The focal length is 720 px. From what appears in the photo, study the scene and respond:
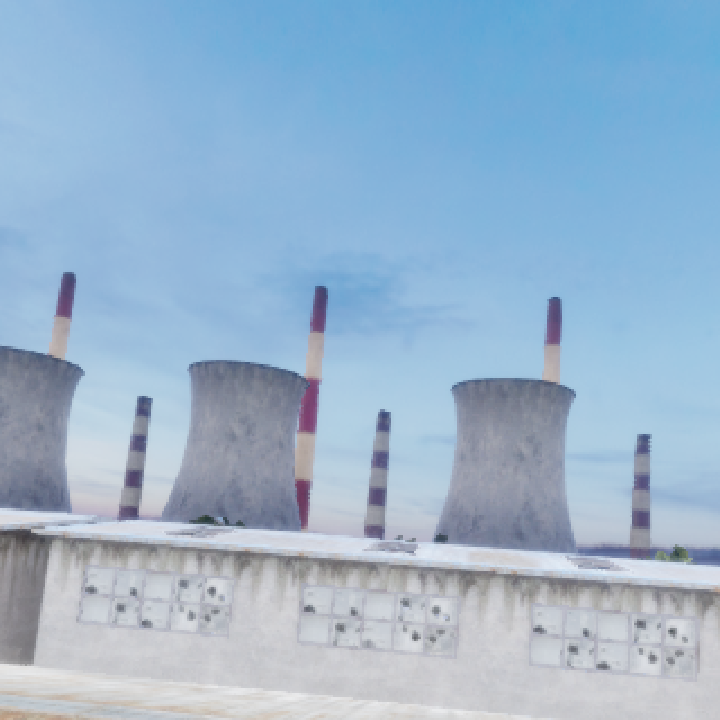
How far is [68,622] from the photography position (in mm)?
25329

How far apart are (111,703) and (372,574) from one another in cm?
1553

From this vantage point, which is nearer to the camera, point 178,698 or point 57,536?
point 178,698

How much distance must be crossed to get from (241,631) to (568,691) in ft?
37.4

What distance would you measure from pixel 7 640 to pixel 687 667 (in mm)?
33296

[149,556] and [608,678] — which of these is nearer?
[608,678]

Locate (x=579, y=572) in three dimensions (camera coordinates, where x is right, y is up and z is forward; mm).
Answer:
(7585, -7519, 23621)

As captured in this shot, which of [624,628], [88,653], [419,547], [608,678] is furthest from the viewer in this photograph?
[624,628]

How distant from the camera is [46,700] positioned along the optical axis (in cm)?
934

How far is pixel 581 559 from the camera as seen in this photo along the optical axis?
29317 mm

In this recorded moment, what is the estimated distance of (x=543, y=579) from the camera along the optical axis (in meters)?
23.6

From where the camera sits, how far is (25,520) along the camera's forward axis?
96.4 feet

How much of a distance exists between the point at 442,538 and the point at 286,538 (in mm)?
33665

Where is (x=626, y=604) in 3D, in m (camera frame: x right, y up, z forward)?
(9.07, -8.46, 23.04)

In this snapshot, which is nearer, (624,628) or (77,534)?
(77,534)

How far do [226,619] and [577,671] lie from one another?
23653mm

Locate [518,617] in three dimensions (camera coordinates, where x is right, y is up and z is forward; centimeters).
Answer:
(545, -901, 2337)

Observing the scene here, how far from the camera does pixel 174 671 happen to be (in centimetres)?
2434

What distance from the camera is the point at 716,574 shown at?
26.2 metres

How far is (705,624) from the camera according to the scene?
22.5m

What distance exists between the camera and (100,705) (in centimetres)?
930

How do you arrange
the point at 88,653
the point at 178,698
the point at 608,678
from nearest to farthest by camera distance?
the point at 178,698
the point at 608,678
the point at 88,653

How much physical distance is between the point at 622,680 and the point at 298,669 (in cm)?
1100
